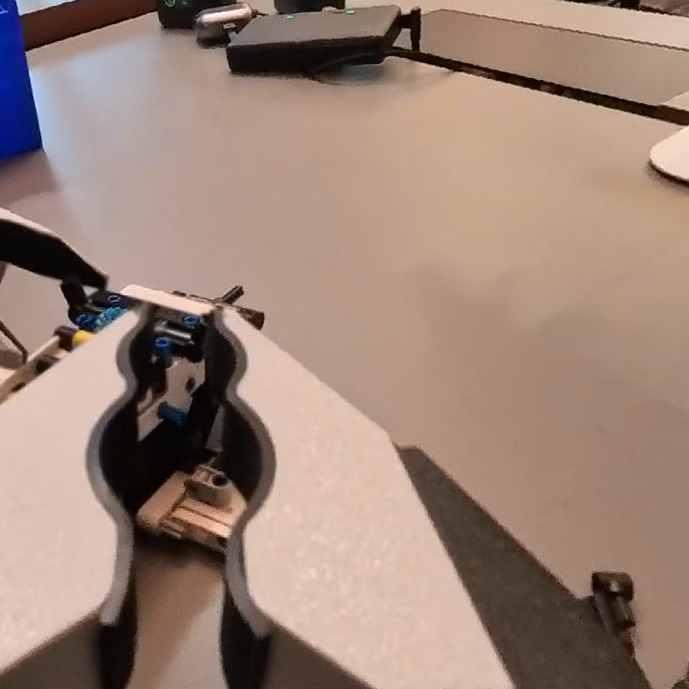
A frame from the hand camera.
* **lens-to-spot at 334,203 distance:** 38.7 cm
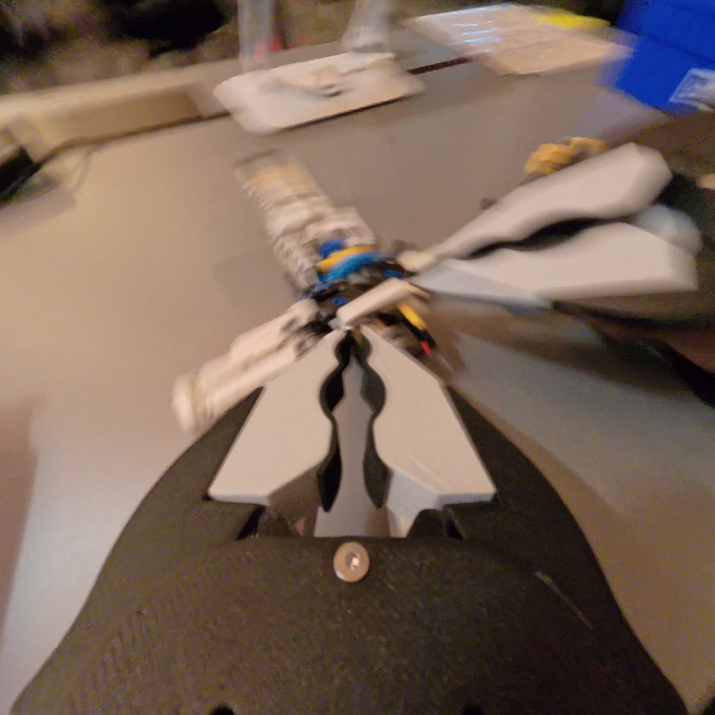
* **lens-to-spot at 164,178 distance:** 30.3 cm
